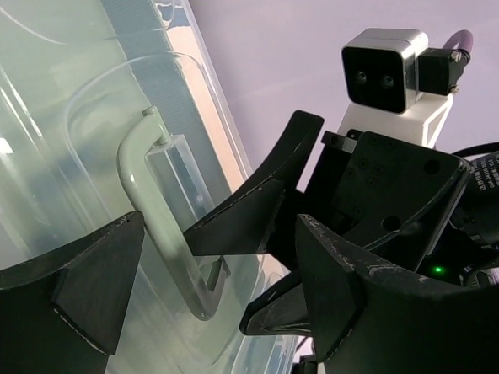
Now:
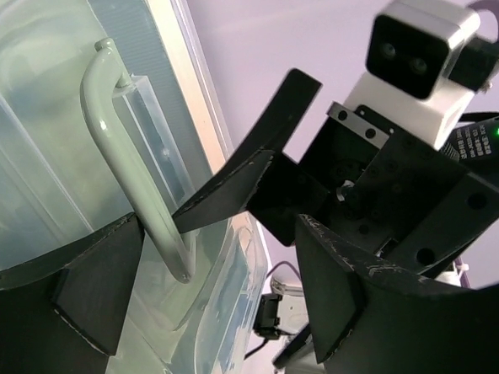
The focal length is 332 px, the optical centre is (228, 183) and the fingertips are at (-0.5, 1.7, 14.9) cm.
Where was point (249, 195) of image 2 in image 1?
[267, 232]
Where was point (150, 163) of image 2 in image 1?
[183, 209]
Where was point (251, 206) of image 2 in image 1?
[271, 248]
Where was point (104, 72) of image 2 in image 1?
[143, 132]
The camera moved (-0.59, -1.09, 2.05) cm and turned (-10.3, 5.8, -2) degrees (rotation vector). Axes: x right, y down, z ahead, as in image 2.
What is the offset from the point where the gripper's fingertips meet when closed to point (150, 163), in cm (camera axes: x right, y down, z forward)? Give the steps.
Match in image 1: (183, 209)
Lens distortion: small
Without the rotation = (183, 209) rotated by (10.3, -5.8, 2) degrees = (148, 147)
Shift in y = 147 − 163 = -16 px
Pixels from centre = 147 − 183 = -36 px
Depth = (focal length × move down − pixels from centre × move ahead) ÷ shift = (332 × (-1.09) − (-36) × 2.05) ÷ (-16) = (-361.88 − (-73.8)) ÷ (-16) = -288.08 ÷ (-16) = 18.0 cm
Right of the camera = (x − centre x) × depth ÷ focal length = (150 − 228) × 18.0 ÷ 332 = -4.2 cm
Down from the camera = (y − centre y) × depth ÷ focal length = (163 − 183) × 18.0 ÷ 332 = -1.1 cm
Offset = (right, down, depth) − fingertips = (-4.2, -1.1, 18.0) − (-0.5, 1.7, 14.9) = (-3.7, -2.8, 3.1) cm
Would the fingertips close on that exact spot? no
